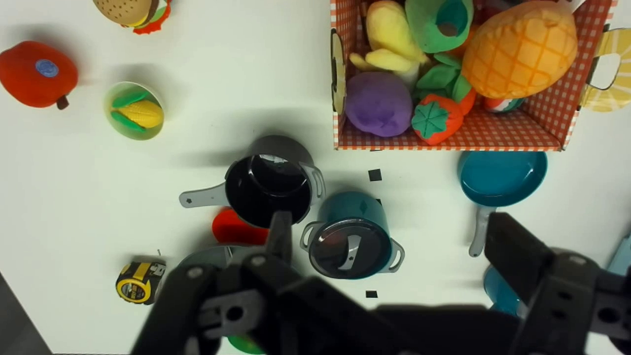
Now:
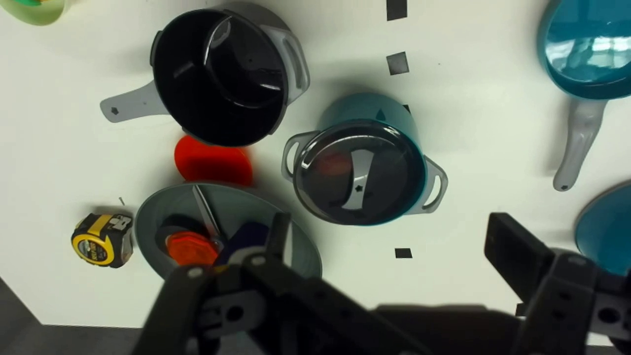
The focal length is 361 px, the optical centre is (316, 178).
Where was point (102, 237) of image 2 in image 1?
[144, 281]
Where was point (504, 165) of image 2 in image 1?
[439, 238]
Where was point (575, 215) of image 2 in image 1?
[483, 271]
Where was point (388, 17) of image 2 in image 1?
[370, 150]
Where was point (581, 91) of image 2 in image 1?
[482, 200]
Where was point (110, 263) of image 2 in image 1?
[145, 301]
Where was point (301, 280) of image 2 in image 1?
on the gripper
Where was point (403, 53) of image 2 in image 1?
[378, 169]
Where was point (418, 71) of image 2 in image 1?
[387, 180]
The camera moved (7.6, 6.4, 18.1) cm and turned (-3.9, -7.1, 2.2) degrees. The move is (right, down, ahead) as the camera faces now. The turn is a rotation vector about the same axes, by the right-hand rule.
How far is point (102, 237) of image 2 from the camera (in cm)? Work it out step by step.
Match in image 1: (144, 281)
Lens distortion: small
Without the rotation = (144, 281) rotated by (3.9, 7.1, -2.2) degrees = (202, 256)
Shift in x = 202 - 102 = 100 px
Pixels from centre = 202 - 316 = -114 px
Depth = (focal length · move right - pixels from centre · move ahead) / shift = (361 · 7.6 - (-114) · 18.1) / 100 = (2743.6 - (-2063.4)) / 100 = 4807 / 100 = 48.1 cm
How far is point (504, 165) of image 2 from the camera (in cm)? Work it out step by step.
Match in image 1: (439, 238)
Lens distortion: small
Without the rotation = (439, 238) rotated by (3.9, 7.1, -2.2) degrees = (492, 210)
Shift in y = 210 - 165 = 45 px
Pixels from centre = 210 - 178 = 32 px
Depth = (focal length · move down - pixels from centre · move ahead) / shift = (361 · 6.4 - 32 · 18.1) / 45 = (2310.4 - 579.2) / 45 = 1731.2 / 45 = 38.5 cm
